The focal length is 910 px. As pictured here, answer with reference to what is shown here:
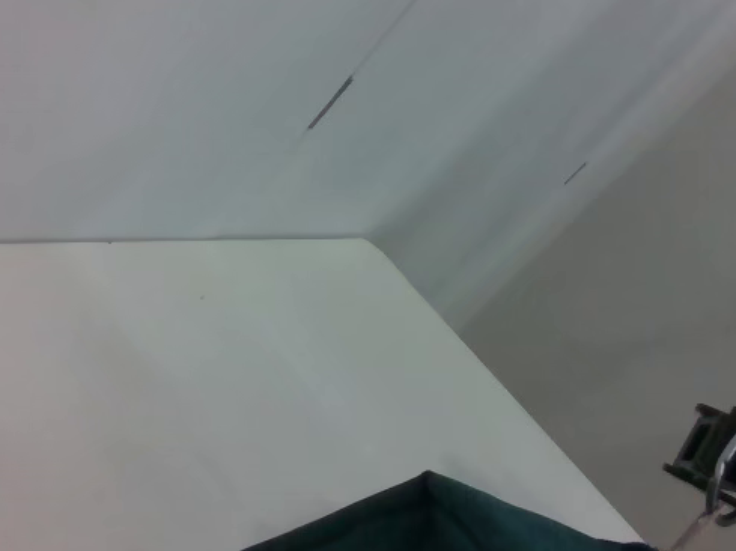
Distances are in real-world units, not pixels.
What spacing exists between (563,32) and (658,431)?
0.96 meters

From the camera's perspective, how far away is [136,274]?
535 millimetres

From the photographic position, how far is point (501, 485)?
68.8cm

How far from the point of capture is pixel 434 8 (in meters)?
0.57

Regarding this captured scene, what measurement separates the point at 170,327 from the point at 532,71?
1.356 feet

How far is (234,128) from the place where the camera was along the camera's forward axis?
526mm

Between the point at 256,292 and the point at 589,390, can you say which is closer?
the point at 256,292

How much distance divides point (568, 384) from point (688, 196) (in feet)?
1.19

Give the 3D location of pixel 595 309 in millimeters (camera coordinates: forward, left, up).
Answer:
(1522, -374, -56)

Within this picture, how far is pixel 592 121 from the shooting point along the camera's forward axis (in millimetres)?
1041

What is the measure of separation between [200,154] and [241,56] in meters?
0.07

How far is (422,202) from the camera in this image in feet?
2.85

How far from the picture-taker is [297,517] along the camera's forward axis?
476mm

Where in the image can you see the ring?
[730, 450]

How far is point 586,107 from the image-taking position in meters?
0.98

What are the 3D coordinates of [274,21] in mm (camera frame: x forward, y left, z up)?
(468, 47, 128)

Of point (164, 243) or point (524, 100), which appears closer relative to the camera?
point (164, 243)

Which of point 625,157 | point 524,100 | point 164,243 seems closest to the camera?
point 164,243
